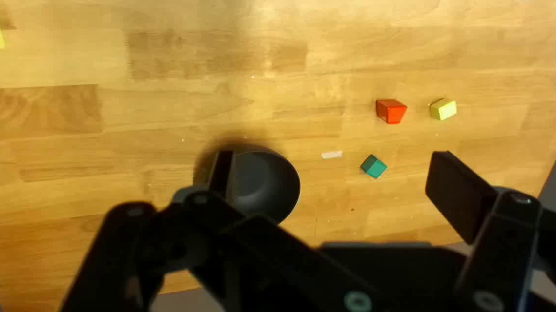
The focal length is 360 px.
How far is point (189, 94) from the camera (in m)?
0.570
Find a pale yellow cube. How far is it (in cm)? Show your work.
Position in the image: (443, 108)
Opposite edges: (431, 114), (456, 103)
Size in the image = √((456 − 431)² + (114 − 103)²) = 27 px
True size ≈ 4.9 cm
Distance = focal length × true size ÷ size in the image = 360 × 4.9 ÷ 27 = 65.3 cm
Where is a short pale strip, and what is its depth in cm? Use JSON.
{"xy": [332, 154], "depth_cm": 68.9}
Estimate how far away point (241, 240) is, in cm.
8.8
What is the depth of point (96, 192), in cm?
60.8
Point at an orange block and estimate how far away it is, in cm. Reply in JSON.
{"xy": [391, 111], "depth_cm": 63.9}
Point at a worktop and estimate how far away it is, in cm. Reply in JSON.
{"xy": [189, 112], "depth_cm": 58.3}
